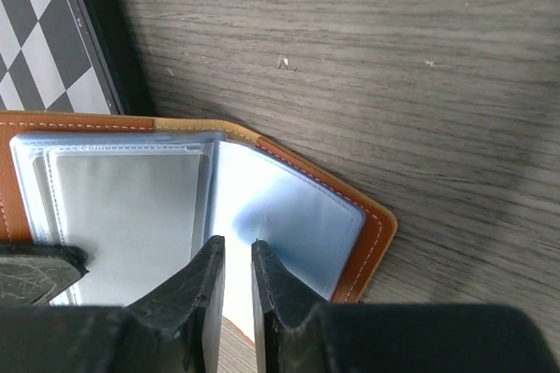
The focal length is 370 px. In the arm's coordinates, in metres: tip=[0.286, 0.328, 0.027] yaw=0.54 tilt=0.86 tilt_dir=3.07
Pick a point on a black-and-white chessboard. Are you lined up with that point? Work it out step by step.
Black-and-white chessboard: at (12, 46)
Going straight down, the gripper lands at: (244, 241)
Offset right in the picture ≈ -0.170 m
Offset up in the picture ≈ 0.073 m
Picture right, in the arm's axes = (cos(yaw), sin(yaw)) = (cos(0.54), sin(0.54)) = (0.858, 0.514)
Picture up, in the arm's axes = (-sin(yaw), cos(yaw)) = (-0.514, 0.858)
Move = offset right · picture right + offset up · picture up = -0.170 · (0.858, 0.514) + 0.073 · (-0.514, 0.858) = (-0.183, -0.025) m
New position = tip + move = (0.286, 0.328) + (-0.183, -0.025) = (0.103, 0.303) m
Distance to move = √((-0.183)² + (-0.025)²) = 0.185 m
Lined up (within 0.02 m)? 0.185 ≥ 0.02, so no
